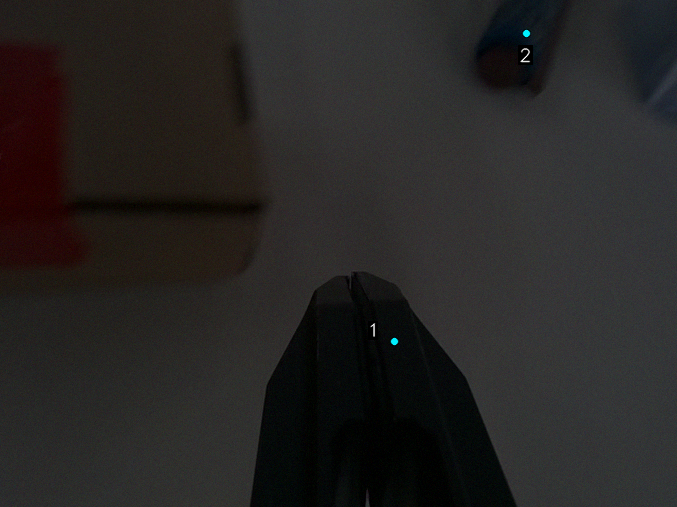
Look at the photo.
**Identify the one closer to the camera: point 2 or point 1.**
Pretty sure it's point 1.

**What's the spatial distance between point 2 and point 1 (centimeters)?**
approx 25.7 centimeters

